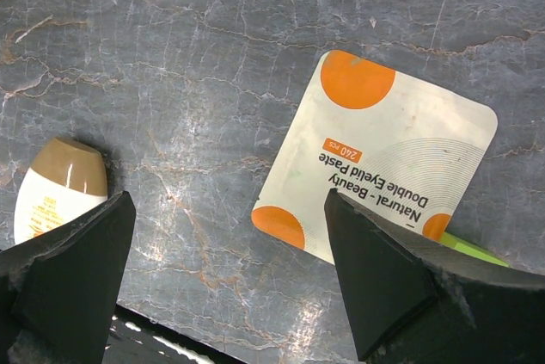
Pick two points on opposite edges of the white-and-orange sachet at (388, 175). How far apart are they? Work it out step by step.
True span ≈ 9.9 cm
Endpoints: (288, 130), (456, 206)
Span in pixels = √((456 − 288)² + (206 − 130)²) = 184 px
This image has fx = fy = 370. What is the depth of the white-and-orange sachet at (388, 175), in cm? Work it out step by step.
Distance from the camera = focal length × true span / span in pixels = 370 × 9.9 / 184 = 19.9 cm
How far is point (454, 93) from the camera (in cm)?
19.7
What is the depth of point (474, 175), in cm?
19.8
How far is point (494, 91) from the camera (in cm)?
19.4
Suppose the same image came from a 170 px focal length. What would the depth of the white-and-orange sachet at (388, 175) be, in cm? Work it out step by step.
Distance from the camera = focal length × true span / span in pixels = 170 × 9.9 / 184 = 9.1 cm
